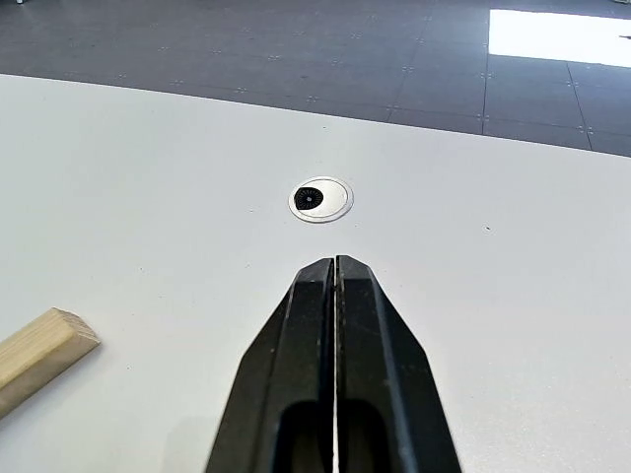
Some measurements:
**Length of the straight line joining the round metal grommet near [321, 197] and the point at [565, 212] (inches)? Use a full sentence.**
In the real scene, the round metal grommet near [321, 197] and the point at [565, 212] are separated by 8.1 in, point to point.

